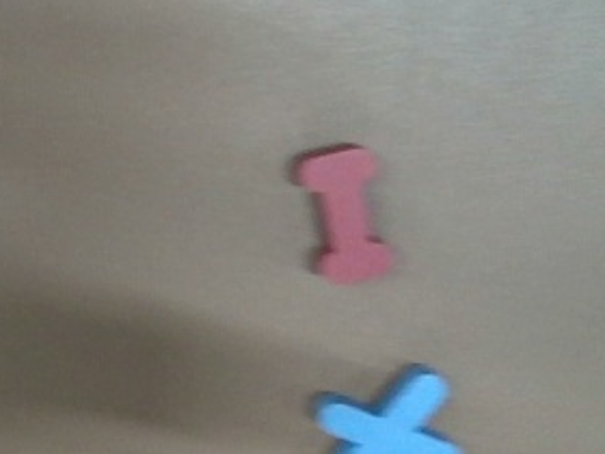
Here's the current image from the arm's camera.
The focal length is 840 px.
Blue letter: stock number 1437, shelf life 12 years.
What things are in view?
A pinkish-red letter I and a blue X-shaped letter on a grey-brown surface.
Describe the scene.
A pinkish-red letter I lies near the middle of a plain grey-brown surface. Below it is a blue X-shaped letter, partly cut off by the bottom edge. The picture is a little blurry, and a soft shadow falls across the lower left.
How far is the red letter at (344, 215) from where the picture was taken, in millimeters?
The red letter at (344, 215) sits about 198 mm away.
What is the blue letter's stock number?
1437
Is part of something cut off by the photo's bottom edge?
Yes, it is.
